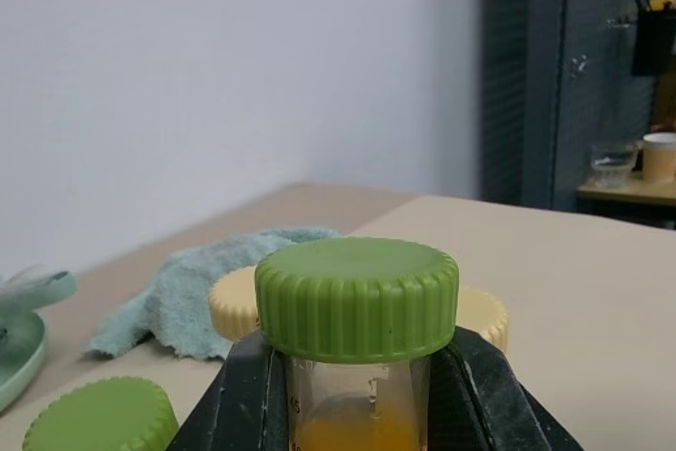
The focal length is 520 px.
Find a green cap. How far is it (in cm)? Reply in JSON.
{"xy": [344, 298], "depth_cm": 7.0}
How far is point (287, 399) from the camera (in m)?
0.085
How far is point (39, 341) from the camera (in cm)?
37.1
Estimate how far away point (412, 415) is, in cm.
8.1
